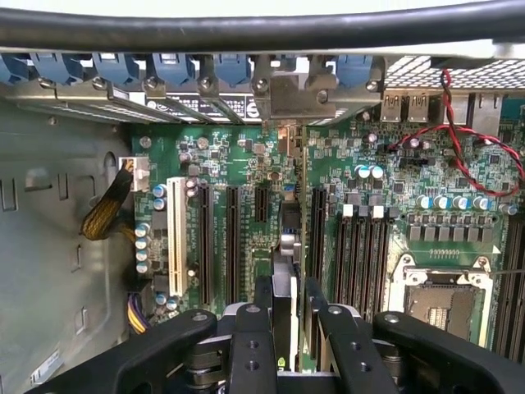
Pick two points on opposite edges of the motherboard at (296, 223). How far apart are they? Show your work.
Actual size ≈ 27.4 cm
Opposite edges: (135, 212), (506, 239)
Size in pixels = √((506 − 135)² + (239 − 212)²) = 372 px
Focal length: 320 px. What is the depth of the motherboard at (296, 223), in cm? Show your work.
Depth = focal length × actual size / size in pixels = 320 × 27.4 / 372 = 23.6 cm
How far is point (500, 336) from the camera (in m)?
0.243
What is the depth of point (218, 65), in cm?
10.5
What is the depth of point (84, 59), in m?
0.113
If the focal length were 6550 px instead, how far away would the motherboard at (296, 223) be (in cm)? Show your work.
Depth = focal length × actual size / size in pixels = 6550 × 27.4 / 372 = 482.4 cm
